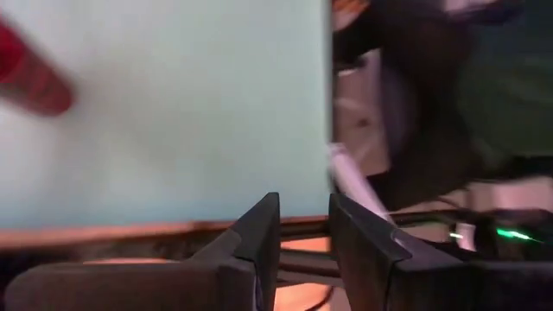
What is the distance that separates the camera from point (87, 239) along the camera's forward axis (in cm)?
26.6

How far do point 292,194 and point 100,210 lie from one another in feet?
0.722

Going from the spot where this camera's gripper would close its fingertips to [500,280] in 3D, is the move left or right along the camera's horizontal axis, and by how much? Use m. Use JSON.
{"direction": "right", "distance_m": 0.018}

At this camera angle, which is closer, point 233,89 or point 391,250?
point 391,250

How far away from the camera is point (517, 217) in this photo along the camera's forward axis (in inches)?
16.14

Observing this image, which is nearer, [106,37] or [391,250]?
[391,250]

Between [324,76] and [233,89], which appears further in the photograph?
[324,76]

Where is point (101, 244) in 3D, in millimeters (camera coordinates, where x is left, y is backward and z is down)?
(174, -272, 85)

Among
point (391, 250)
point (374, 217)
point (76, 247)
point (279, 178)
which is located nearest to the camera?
point (391, 250)

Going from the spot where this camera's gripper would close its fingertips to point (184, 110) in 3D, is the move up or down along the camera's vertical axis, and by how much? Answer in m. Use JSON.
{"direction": "up", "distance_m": 0.075}

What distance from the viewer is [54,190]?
0.271 m

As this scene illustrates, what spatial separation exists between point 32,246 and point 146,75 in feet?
0.646

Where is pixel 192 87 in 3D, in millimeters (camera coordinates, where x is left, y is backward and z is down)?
(103, -329, -83)

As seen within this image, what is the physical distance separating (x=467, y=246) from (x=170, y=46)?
0.520m

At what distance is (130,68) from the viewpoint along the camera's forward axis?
303 mm

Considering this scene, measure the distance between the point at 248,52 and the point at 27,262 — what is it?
0.315 metres

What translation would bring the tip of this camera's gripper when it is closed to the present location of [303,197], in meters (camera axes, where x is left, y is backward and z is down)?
(-0.023, -0.271, 0.034)

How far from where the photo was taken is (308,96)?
0.391 meters

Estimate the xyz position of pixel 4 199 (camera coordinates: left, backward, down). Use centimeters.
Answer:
(25.3, -25.6, 3.8)

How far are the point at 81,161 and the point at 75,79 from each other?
0.278ft

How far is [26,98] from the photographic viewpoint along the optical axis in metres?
0.223

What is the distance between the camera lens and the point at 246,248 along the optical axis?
64 mm

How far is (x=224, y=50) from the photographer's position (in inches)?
13.60

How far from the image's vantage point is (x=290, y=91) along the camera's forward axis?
1.250 feet

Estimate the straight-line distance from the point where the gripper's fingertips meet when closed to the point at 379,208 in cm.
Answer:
24.1

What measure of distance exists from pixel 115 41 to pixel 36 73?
104 mm

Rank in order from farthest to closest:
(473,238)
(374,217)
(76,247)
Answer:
1. (473,238)
2. (76,247)
3. (374,217)
